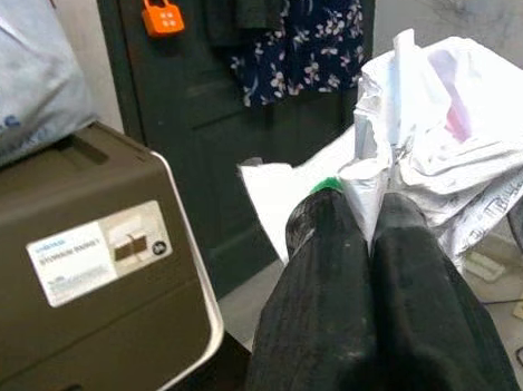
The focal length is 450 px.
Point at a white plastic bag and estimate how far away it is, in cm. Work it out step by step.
Position in the image: (458, 128)
Edge pixels: (357, 103), (474, 242)
Apparent span = √((474 - 357)² + (242 - 103)²) = 182 px
Physical span ≈ 4.6 cm
Distance from the camera = focal length × physical span / apparent span = 450 × 4.6 / 182 = 11.4 cm
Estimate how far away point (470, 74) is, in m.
0.118
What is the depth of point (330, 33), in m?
1.100
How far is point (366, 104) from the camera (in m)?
0.110
